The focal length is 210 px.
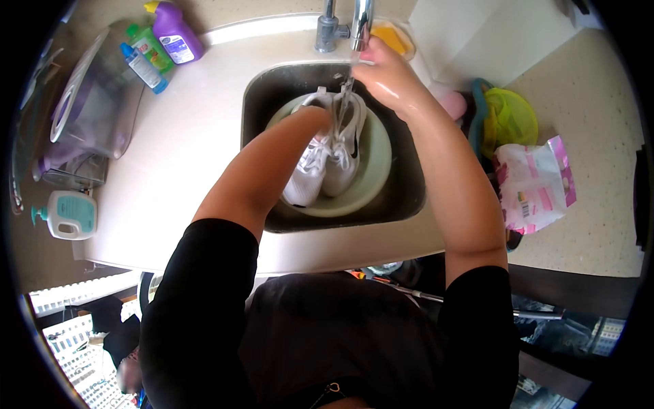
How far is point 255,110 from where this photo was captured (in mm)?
477

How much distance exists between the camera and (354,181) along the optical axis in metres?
0.567

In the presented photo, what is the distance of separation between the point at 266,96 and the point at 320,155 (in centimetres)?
22.3

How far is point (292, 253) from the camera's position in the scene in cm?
36.8

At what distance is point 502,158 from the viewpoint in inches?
12.30

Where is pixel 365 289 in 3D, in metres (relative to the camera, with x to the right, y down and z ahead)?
(0.046, 0.118, 0.246)

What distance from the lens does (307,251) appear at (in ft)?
1.217

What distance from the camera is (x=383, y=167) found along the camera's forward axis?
517 mm

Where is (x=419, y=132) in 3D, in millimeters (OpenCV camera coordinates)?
(92, -67, 196)

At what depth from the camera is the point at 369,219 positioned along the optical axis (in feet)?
1.810

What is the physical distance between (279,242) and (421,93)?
323 millimetres

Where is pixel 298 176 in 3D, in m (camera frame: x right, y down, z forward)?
(-0.070, -0.045, 0.463)

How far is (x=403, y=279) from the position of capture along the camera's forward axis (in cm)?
100.6

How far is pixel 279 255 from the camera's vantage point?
36.4cm
